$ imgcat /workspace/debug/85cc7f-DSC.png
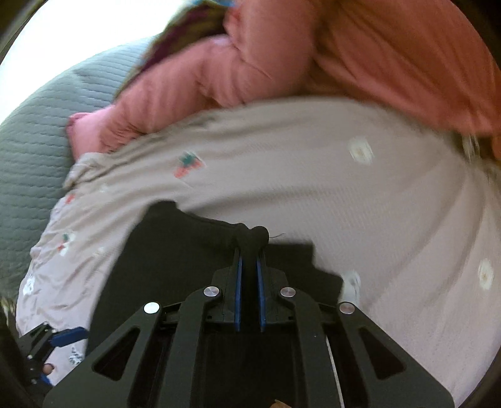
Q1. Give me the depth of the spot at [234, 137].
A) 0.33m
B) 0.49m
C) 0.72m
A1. A)

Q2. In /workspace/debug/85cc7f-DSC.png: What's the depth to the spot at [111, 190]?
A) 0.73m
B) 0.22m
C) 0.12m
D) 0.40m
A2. D)

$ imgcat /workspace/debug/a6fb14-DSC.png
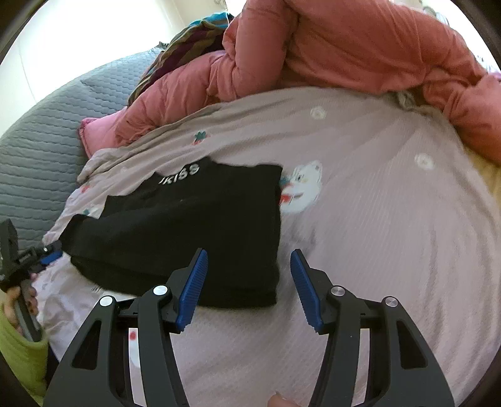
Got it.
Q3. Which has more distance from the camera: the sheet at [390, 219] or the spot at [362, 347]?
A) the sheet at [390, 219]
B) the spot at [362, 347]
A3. A)

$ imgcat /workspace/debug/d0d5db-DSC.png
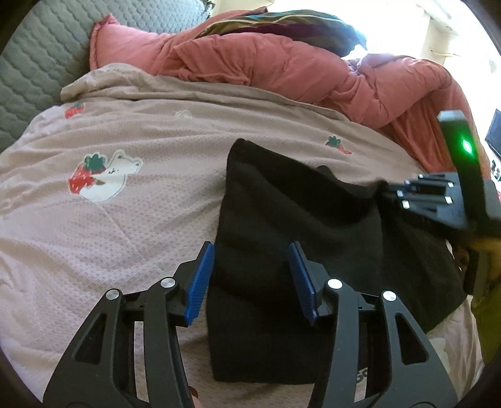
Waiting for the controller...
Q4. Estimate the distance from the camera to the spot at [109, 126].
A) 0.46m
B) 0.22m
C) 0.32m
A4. B)

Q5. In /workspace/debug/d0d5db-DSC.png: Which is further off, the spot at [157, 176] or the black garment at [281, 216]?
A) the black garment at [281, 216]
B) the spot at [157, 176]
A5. B)

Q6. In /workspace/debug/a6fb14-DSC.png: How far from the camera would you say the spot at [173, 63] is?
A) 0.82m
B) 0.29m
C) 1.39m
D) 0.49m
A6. D)

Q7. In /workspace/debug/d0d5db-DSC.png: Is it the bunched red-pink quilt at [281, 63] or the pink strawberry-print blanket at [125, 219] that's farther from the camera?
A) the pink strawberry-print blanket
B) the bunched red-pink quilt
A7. B)

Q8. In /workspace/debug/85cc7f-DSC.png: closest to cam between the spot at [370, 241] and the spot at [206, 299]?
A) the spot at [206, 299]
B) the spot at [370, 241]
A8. A)

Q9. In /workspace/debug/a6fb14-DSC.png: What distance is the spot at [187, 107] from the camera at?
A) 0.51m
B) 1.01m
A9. A)

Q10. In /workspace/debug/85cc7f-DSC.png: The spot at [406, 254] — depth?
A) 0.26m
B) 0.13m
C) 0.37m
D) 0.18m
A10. B)

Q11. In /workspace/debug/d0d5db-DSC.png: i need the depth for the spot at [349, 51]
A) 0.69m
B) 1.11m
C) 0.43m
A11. C)

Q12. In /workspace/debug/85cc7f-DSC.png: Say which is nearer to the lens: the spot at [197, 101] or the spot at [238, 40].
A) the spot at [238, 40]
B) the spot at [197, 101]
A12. A)

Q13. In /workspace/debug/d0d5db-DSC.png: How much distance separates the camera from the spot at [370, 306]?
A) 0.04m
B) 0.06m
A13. B)

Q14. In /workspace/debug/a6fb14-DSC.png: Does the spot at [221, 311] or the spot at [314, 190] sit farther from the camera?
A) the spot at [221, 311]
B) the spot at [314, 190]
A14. B)

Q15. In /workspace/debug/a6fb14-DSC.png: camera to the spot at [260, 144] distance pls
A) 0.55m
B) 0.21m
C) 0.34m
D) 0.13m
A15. C)

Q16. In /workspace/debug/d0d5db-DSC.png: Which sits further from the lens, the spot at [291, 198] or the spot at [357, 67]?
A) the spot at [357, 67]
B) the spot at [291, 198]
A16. A)

